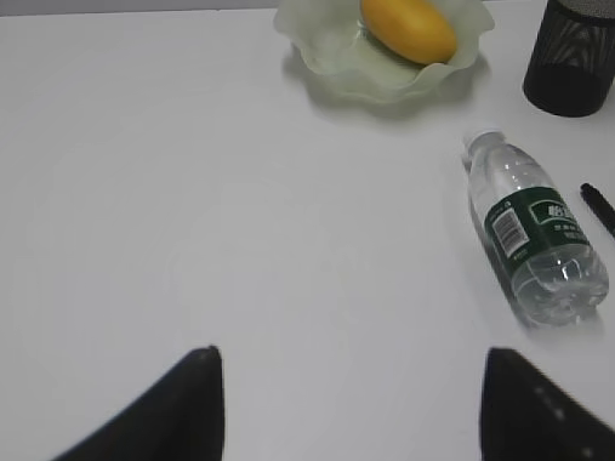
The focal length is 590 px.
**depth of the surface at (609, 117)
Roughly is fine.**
It's about 56 cm away.

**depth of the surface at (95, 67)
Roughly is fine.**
It's about 61 cm away.

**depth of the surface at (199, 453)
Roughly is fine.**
It's about 10 cm away.

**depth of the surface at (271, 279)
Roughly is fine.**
It's about 43 cm away.

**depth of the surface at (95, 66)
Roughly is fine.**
It's about 61 cm away.

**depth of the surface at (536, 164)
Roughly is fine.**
It's about 44 cm away.

